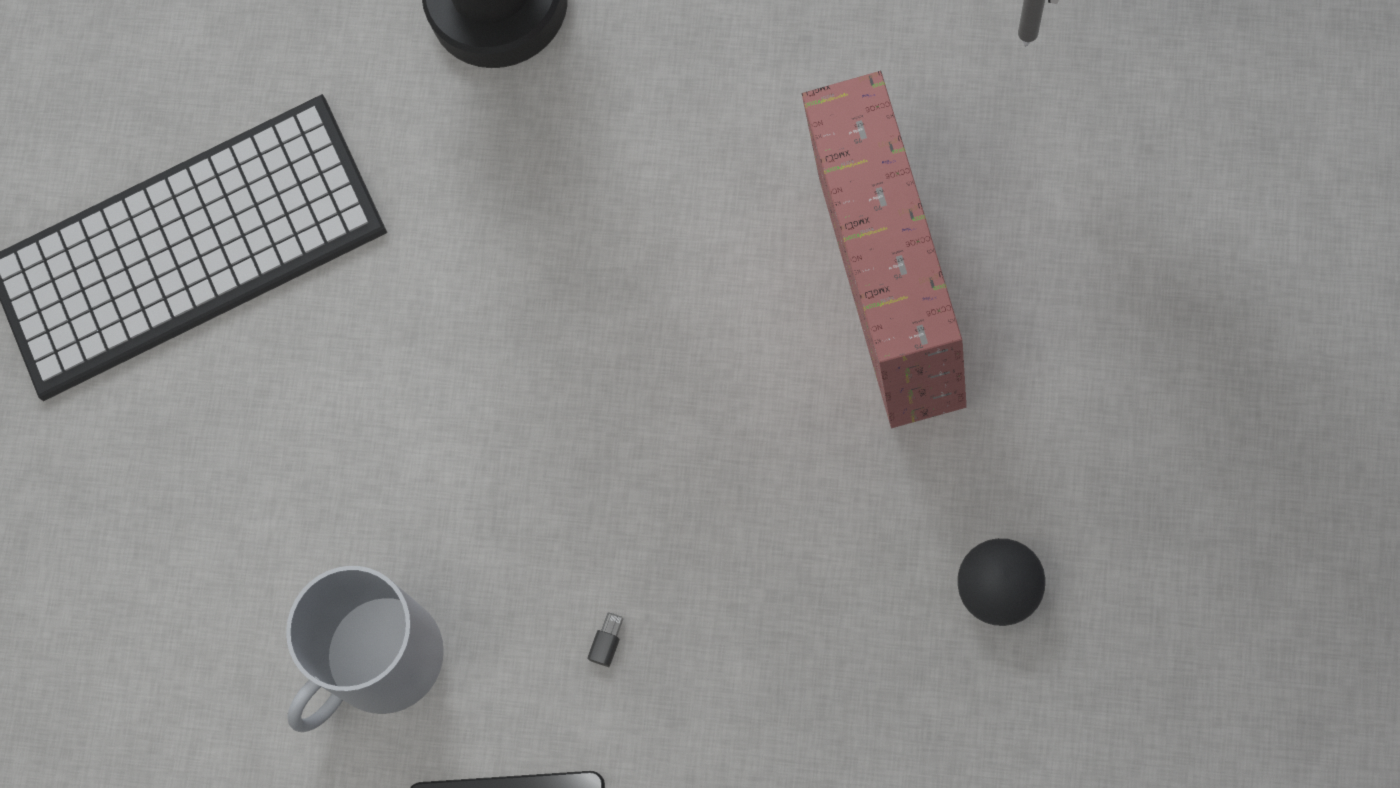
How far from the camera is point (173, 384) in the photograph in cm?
186.0

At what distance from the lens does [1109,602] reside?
172.0 centimetres

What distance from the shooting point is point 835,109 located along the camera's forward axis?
167.5cm

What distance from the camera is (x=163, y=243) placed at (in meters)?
1.88

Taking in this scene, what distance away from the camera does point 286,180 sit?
187.9cm

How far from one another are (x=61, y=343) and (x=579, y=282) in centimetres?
41.0

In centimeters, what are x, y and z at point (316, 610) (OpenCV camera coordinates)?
(-27.9, 15.7, 172.7)

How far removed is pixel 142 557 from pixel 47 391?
0.16m

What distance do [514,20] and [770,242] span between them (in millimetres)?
271

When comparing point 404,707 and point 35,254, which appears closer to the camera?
point 404,707

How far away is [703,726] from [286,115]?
596 mm

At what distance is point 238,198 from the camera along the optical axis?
6.168 feet

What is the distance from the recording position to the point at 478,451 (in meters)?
1.81

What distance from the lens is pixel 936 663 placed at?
5.654ft

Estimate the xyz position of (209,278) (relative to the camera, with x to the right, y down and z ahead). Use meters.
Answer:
(-0.385, -0.091, 1.867)

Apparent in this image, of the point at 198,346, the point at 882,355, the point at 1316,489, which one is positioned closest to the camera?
the point at 882,355

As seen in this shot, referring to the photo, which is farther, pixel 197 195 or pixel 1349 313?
pixel 197 195
